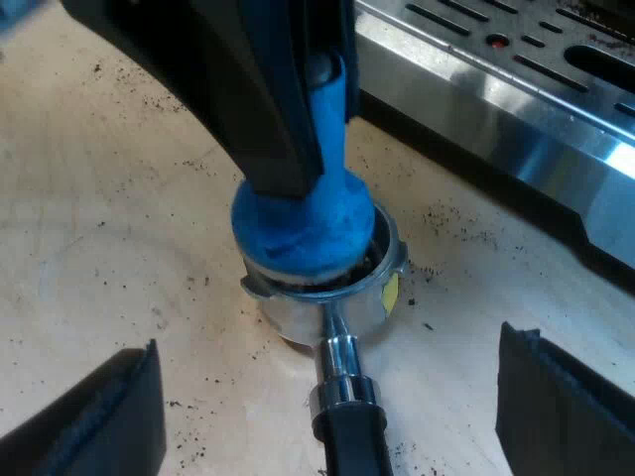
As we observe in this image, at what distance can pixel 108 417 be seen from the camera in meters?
0.08

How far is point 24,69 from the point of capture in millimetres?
357

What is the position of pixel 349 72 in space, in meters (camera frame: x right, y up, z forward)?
(0.007, 0.053, 0.184)

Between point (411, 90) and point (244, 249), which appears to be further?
point (411, 90)

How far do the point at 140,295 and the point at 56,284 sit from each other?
0.123 ft

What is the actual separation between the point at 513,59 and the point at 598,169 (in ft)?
0.21

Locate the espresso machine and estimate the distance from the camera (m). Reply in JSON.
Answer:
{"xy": [517, 99], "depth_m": 0.258}

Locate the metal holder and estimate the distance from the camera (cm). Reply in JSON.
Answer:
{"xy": [298, 308], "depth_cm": 21.3}

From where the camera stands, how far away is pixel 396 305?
259mm

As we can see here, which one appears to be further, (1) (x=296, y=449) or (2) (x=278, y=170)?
(1) (x=296, y=449)

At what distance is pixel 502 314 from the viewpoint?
0.839 ft

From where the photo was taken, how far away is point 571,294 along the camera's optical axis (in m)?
0.26

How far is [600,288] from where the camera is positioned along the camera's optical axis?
264 millimetres

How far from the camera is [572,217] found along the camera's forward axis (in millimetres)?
266

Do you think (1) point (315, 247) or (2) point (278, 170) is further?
(1) point (315, 247)

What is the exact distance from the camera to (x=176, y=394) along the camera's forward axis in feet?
0.77

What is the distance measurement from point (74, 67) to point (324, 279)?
0.24 metres

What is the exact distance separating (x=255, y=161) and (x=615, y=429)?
0.395ft

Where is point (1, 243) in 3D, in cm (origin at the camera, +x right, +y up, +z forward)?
(-14.8, 0.3, 27.8)
